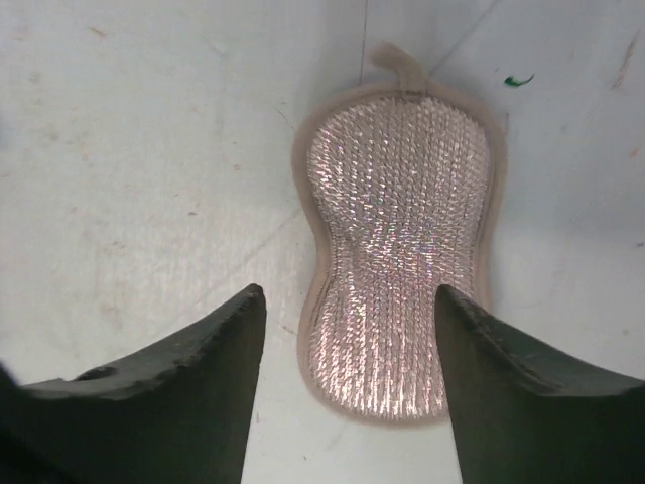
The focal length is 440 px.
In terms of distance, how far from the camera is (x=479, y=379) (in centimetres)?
9.3

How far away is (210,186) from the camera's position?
21.2cm

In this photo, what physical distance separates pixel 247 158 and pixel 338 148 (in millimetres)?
43

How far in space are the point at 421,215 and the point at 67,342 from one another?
0.664ft

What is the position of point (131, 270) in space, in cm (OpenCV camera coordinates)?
(-9.8, 1.5, 22.9)

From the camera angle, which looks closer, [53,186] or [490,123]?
[490,123]

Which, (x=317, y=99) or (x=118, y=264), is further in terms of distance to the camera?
(x=118, y=264)

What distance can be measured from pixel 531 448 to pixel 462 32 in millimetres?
171

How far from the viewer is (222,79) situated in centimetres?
19.9

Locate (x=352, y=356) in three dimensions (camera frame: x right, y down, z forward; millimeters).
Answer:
(16, 60, 226)

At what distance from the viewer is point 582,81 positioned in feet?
0.592

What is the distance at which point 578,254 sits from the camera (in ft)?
0.653

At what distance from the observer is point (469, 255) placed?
20.3 cm

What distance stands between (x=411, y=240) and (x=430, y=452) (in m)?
0.124

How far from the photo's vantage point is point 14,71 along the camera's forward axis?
209 millimetres

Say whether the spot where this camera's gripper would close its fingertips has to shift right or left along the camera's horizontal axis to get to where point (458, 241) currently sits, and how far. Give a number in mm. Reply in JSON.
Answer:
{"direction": "right", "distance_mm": 55}

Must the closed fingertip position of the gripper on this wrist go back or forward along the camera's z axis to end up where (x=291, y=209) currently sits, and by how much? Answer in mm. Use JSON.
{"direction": "forward", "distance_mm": 62}

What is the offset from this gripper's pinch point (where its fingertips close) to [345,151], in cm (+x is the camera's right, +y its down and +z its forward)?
(0.1, -6.0, 5.2)

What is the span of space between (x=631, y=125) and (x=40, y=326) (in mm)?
312

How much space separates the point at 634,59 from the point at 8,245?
0.311 metres

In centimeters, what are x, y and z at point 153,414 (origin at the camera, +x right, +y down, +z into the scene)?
(-2.6, 2.7, 6.9)

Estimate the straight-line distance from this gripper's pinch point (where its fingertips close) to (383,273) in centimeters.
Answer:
6.5

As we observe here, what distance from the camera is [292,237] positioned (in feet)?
0.703

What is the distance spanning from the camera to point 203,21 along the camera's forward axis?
0.194 metres

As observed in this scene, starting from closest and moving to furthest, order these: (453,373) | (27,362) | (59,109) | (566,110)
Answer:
(453,373), (566,110), (59,109), (27,362)

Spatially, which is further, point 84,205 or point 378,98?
point 84,205

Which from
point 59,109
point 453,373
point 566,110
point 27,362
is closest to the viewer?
point 453,373
